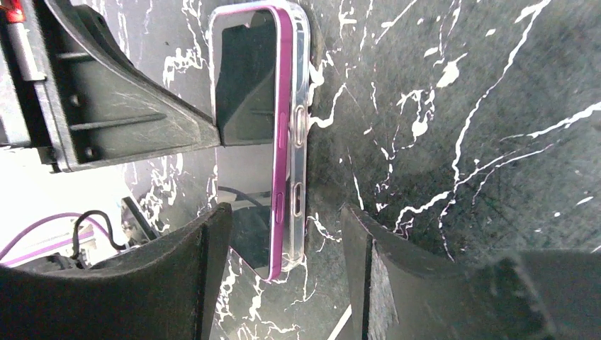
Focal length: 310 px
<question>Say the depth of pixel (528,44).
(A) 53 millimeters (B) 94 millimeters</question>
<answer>(B)</answer>
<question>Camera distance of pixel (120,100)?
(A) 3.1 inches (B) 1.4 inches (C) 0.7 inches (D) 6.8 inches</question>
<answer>(D)</answer>
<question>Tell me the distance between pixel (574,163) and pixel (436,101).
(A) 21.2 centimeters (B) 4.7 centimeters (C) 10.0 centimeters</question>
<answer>(B)</answer>
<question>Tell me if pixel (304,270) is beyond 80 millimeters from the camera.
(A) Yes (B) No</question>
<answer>(A)</answer>
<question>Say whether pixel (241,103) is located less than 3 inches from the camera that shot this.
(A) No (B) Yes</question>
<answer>(A)</answer>
